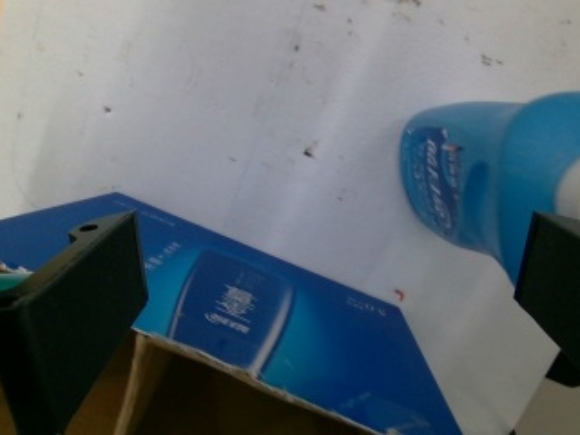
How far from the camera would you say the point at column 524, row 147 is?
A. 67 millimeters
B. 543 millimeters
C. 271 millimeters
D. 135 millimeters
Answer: D. 135 millimeters
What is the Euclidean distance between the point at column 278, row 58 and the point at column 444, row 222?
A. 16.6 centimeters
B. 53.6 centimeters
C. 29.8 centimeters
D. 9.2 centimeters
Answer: A. 16.6 centimeters
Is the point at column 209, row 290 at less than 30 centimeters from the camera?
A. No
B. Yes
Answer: B. Yes
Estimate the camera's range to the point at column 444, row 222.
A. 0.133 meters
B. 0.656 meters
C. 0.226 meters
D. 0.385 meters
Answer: C. 0.226 meters
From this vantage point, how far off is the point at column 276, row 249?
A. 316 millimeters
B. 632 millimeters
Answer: A. 316 millimeters
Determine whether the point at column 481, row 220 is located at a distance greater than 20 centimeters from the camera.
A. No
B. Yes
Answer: A. No
